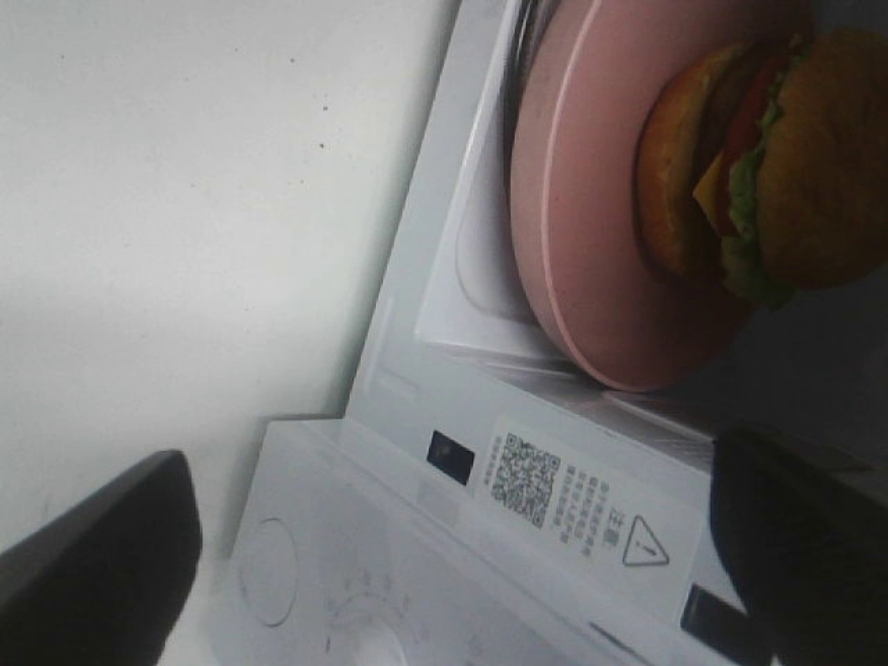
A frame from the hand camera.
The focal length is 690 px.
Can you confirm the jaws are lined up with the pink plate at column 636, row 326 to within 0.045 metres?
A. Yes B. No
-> B
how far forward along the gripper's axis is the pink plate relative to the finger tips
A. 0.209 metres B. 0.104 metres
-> A
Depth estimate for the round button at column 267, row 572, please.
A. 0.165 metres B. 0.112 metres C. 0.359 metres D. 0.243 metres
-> D
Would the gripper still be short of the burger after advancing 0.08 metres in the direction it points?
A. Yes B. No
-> A
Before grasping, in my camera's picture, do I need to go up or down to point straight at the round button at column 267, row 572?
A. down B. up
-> A
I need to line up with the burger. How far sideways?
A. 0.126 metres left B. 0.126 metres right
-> B
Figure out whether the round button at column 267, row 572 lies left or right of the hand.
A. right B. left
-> B
